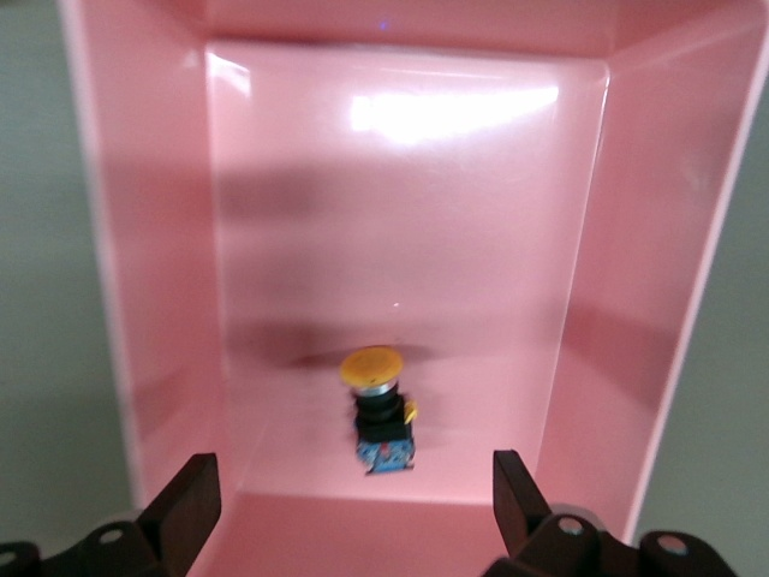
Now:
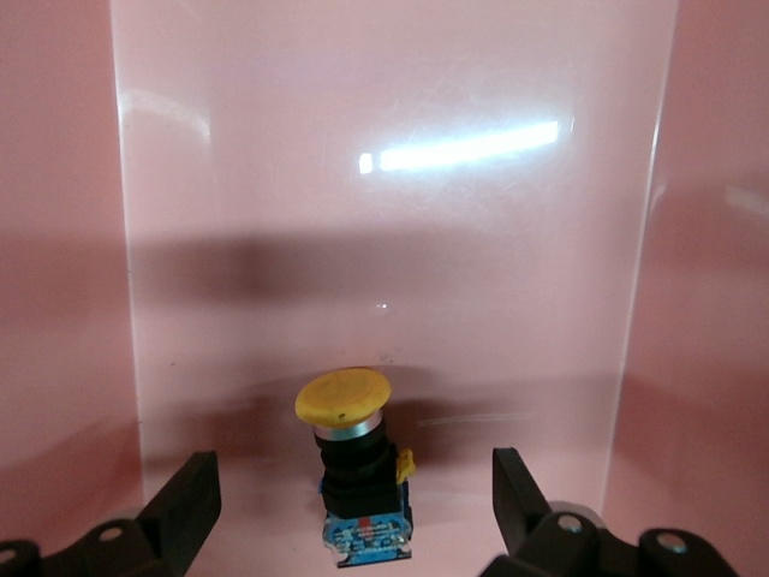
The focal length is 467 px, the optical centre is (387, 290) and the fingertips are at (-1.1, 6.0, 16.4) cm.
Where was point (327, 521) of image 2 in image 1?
[359, 445]
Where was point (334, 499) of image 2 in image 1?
[364, 431]
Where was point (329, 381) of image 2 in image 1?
[361, 356]
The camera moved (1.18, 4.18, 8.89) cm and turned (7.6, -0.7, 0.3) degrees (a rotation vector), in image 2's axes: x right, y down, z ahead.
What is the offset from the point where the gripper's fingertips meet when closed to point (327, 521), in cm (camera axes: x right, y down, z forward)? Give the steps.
In image 1: (359, 445)
Lens distortion: small
With the camera's turn undone = (359, 445) rotated by (-7.6, 0.7, -0.3) degrees = (364, 517)
Disparity in x = 364 - 327 = 37 px
Pixels from centre = 364 - 387 = -23 px
Depth = (focal length · move right - pixels from centre · move ahead) / disparity = (467 · 1.18 - (-23) · 8.89) / 37 = (551.06 - (-204.47)) / 37 = 755.53 / 37 = 20.4 cm
Right of the camera = (x - centre x) · depth / focal length = (327 - 387) · 20.4 / 467 = -2.6 cm
Down from the camera = (y - centre y) · depth / focal length = (521 - 290) · 20.4 / 467 = 10.1 cm
From the fingertips = (right, down, depth) - fingertips = (-2.6, 10.1, 20.4) - (-1.1, 6.0, 16.4) = (-1.5, 4.1, 4.0) cm
Would closing now pinch that exact spot? no
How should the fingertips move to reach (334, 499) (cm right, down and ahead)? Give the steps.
In image 1: (364, 431)
Lens distortion: small
With the camera's turn undone = (364, 431) rotated by (-7.6, 0.7, -0.3) degrees = (370, 502)
Disparity in x = 370 - 334 = 36 px
Pixels from centre = 370 - 387 = -17 px
Depth = (focal length · move right - pixels from centre · move ahead) / disparity = (467 · 1.18 - (-17) · 8.89) / 36 = (551.06 - (-151.13)) / 36 = 702.19 / 36 = 19.5 cm
Right of the camera = (x - centre x) · depth / focal length = (334 - 387) · 19.5 / 467 = -2.2 cm
Down from the camera = (y - centre y) · depth / focal length = (499 - 290) · 19.5 / 467 = 8.7 cm
From the fingertips = (right, down, depth) - fingertips = (-2.2, 8.7, 19.5) - (-1.1, 6.0, 16.4) = (-1.1, 2.7, 3.1) cm
Would closing now pinch that exact spot? no
